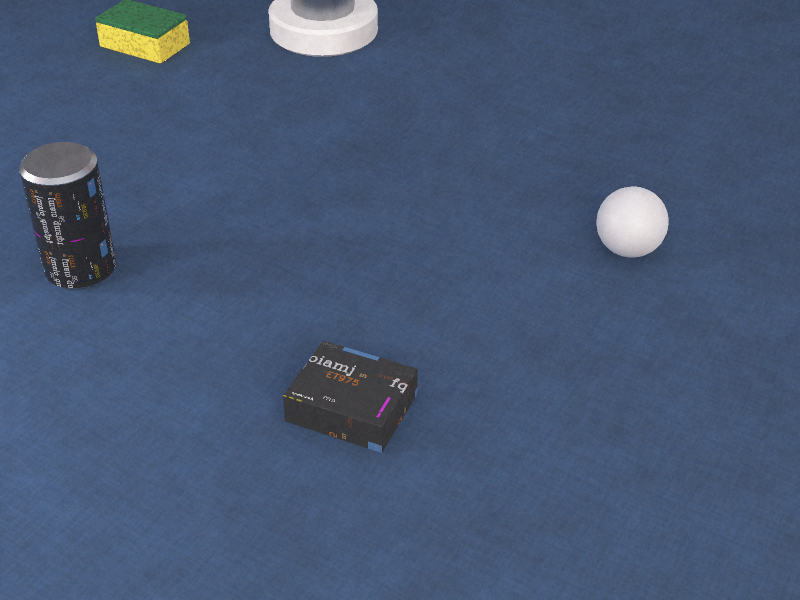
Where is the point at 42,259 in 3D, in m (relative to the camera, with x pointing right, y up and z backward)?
(-0.324, 0.037, -1.045)

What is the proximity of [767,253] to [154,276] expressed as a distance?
22.93 inches

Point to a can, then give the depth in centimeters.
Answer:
[68,214], 100.0 centimeters

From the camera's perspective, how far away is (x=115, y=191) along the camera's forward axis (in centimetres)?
117.8

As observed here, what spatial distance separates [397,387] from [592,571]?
0.689ft

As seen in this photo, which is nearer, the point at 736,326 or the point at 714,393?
the point at 714,393

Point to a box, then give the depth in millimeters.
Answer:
(351, 396), 910 millimeters

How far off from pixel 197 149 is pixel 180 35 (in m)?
0.230

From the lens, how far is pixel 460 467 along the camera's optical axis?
89.4cm

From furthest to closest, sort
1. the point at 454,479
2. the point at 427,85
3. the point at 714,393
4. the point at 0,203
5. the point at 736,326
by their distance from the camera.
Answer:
1. the point at 427,85
2. the point at 0,203
3. the point at 736,326
4. the point at 714,393
5. the point at 454,479

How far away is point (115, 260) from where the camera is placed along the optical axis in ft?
3.529

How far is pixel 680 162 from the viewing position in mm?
1228

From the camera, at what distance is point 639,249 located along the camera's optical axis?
106.8cm

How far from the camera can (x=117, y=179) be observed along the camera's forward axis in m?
1.195

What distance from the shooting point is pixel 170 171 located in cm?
120.7

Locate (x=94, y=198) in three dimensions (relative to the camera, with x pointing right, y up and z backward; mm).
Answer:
(-267, 89, -1010)

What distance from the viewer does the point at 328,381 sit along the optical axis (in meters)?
0.923

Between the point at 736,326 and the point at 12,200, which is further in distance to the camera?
the point at 12,200

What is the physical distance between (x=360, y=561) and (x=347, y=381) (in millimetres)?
157
